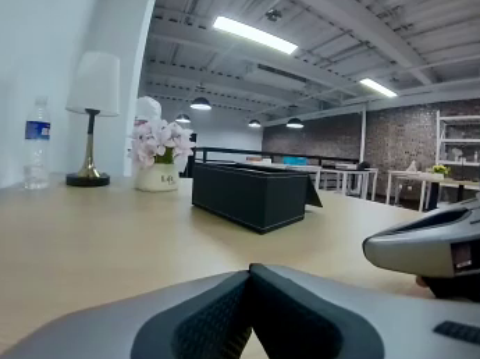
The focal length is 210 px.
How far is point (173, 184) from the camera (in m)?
0.58
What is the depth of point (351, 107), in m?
4.48
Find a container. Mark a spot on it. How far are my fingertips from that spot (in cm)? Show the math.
Where the fingertips would meet: at (261, 259), depth ≈ 11.0 cm
Container: at (249, 194), depth ≈ 32.2 cm
Forward = object depth - fingertip depth = 32.2 - 11.0 = 21.2 cm
Right of the fingertips ≈ -0.4 cm
Down from the fingertips ≈ -0.6 cm
Distance = sqrt(forward^2 + right^2 + down^2) = sqrt(21.2^2 + (-0.4)^2 + (-0.6)^2) = 21.2 cm
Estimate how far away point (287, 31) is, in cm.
300.5
